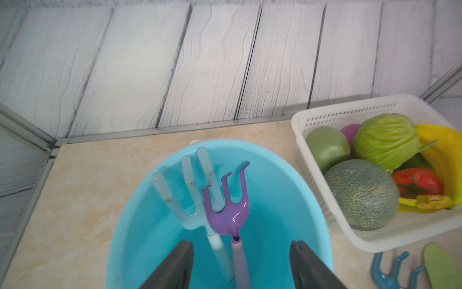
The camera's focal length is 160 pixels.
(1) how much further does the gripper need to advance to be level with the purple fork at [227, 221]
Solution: 63 mm
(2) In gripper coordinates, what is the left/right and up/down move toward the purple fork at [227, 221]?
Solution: left: 9 mm, down: 56 mm
